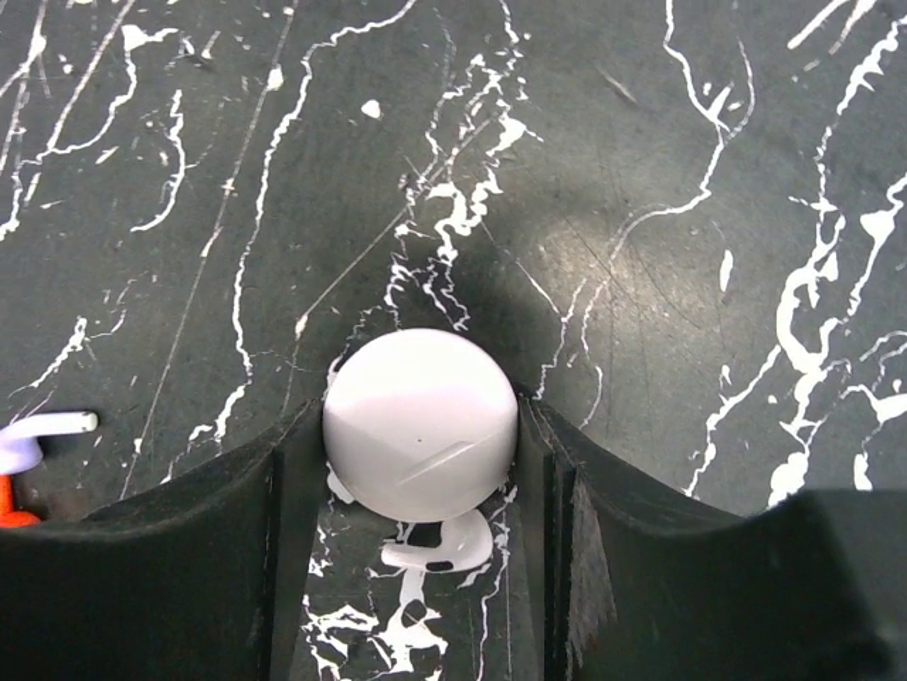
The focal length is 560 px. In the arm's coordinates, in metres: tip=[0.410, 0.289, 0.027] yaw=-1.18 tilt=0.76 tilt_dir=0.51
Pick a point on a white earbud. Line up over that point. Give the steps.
White earbud: pixel (20, 450)
Spot straight below the gripper: (424, 408)
Gap right in the image ≈ -0.116 m
Gap up in the image ≈ -0.015 m
Image right, in the arm's axes = (cos(yaw), sin(yaw)) = (cos(-1.18), sin(-1.18)) = (0.381, -0.925)
Image up, in the arm's axes = (-sin(yaw), cos(yaw)) = (0.925, 0.381)
Move = gap right × image right + gap up × image up = -0.116 × (0.381, -0.925) + (-0.015) × (0.925, 0.381) = (-0.058, 0.102) m
Target = tip + move = (0.410, 0.289) + (-0.058, 0.102) = (0.352, 0.391) m
Length of the move = √((-0.058)² + 0.102²) = 0.117 m
Lined up to begin with (within 0.02 m)? 0.117 ≥ 0.02, so no
